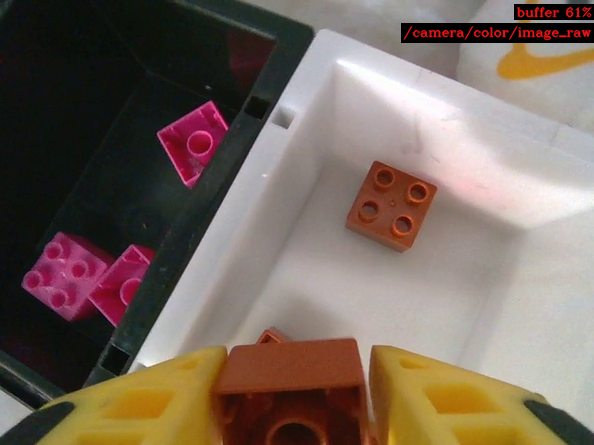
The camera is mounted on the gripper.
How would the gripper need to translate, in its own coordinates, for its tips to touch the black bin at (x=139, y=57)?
8.4cm to the left / 7.0cm up / 14.6cm forward
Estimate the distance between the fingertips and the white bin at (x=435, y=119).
About 9.0cm
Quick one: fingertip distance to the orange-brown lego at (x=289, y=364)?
About 1.3cm
